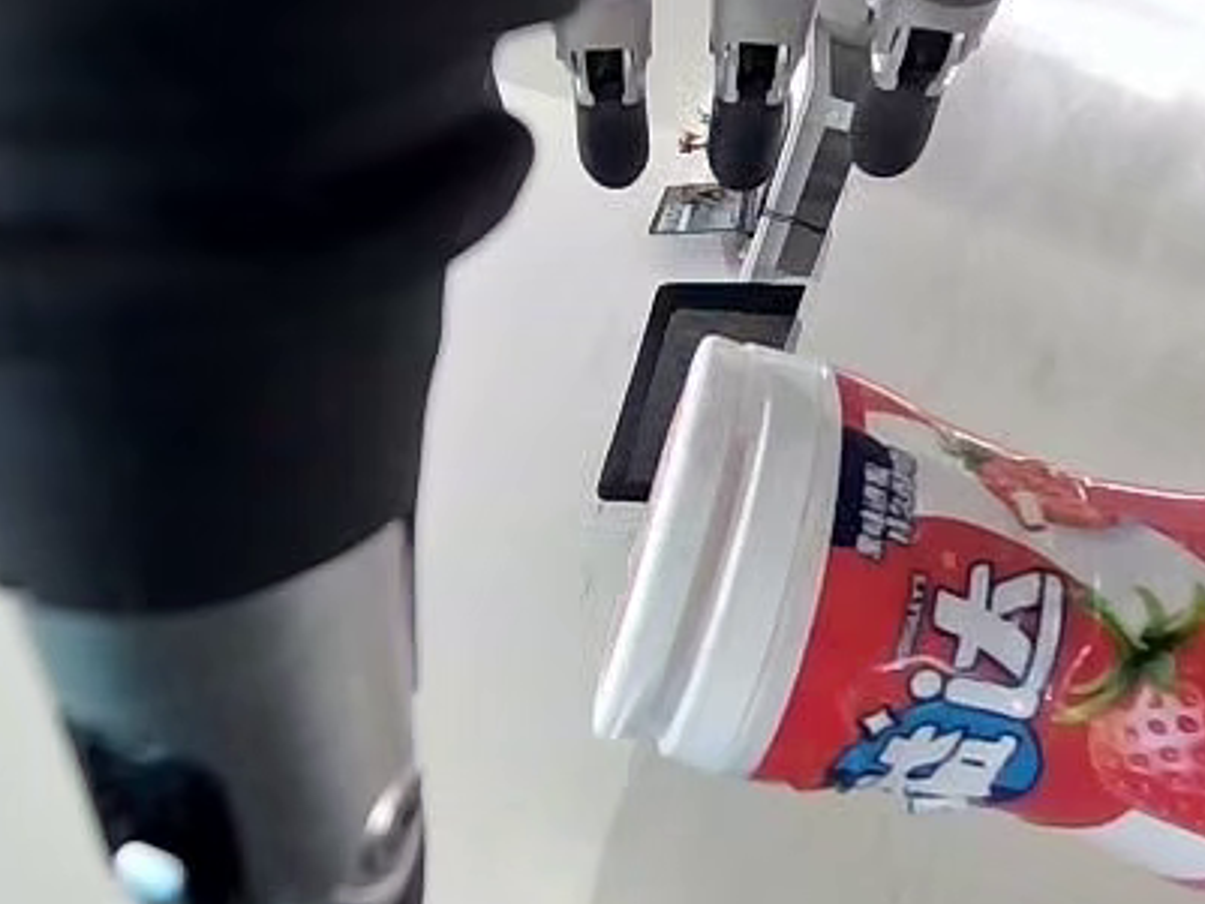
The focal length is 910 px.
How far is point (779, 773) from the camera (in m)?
0.13
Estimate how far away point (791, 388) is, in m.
0.14
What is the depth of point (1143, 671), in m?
0.13
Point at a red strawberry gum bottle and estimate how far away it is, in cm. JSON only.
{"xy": [899, 608], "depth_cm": 12.5}
